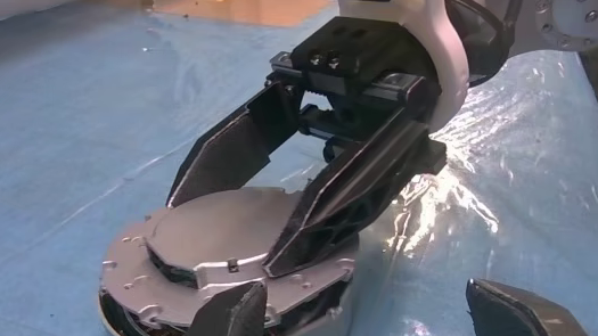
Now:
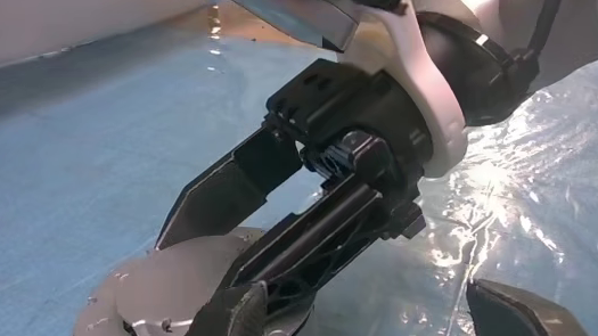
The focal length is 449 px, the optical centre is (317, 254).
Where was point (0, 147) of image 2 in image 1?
out of view
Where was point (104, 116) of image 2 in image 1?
[17, 97]
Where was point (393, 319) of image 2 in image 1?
hidden
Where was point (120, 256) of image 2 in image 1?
[25, 245]
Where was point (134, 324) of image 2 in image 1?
moved
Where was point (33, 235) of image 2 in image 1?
out of view
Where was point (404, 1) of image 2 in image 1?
out of view
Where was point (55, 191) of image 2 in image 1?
out of view
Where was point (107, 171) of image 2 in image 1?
[17, 155]
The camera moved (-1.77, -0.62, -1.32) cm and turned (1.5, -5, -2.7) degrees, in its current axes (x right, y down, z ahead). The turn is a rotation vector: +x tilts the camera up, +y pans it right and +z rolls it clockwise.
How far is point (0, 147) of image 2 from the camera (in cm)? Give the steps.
Same point in image 1: out of view, so can't triangulate
Estimated depth ≈ 36.6 cm
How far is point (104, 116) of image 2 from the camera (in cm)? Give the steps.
Same point in image 1: (17, 97)
Lens distortion: too large to triangulate
Estimated depth ≈ 41.8 cm
